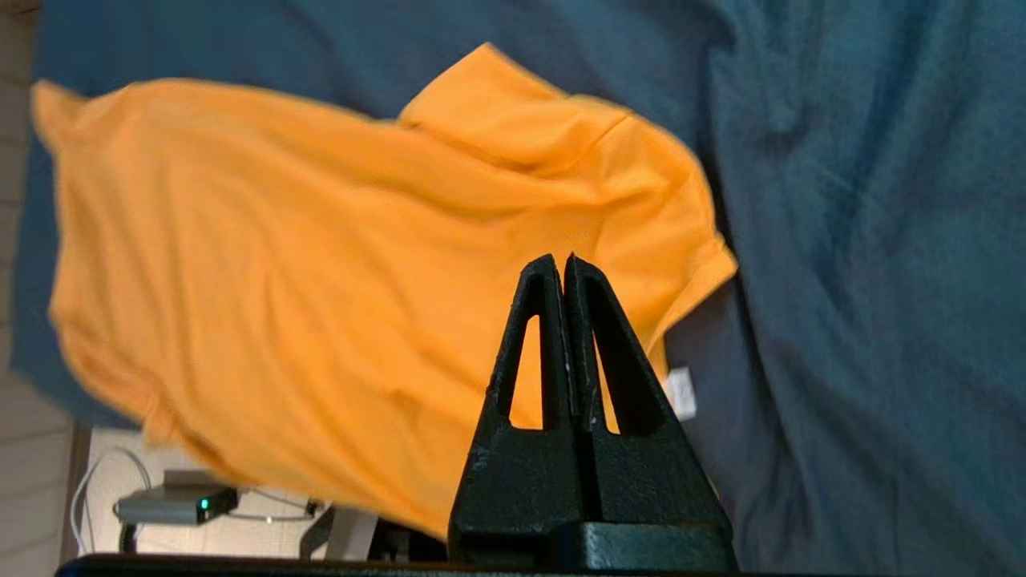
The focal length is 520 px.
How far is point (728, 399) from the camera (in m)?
0.289
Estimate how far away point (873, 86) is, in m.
0.280
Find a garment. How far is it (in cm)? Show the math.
Position in the image: (321, 264)
Opposite edges: (378, 120), (413, 523)
Size in the image = sqrt((413 - 378)**2 + (523 - 120)**2) = 405 px
Real size ~ 28.9 cm
Depth = focal length * real size / size in the image = 520 * 28.9 / 405 = 37.1 cm
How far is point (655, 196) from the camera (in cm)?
30.5
